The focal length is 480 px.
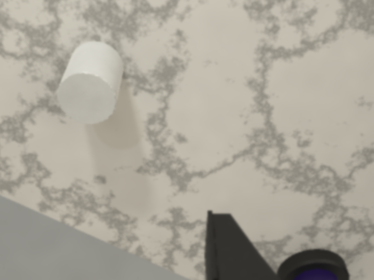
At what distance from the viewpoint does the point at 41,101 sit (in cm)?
46.8

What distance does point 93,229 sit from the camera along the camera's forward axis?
565mm

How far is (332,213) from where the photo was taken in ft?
1.816

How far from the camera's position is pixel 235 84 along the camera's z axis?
45.9cm

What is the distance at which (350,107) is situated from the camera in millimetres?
475

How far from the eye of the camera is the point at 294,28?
1.410ft

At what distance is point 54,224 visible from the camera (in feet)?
5.872

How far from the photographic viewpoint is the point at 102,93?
0.394 metres

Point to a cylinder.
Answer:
(91, 84)
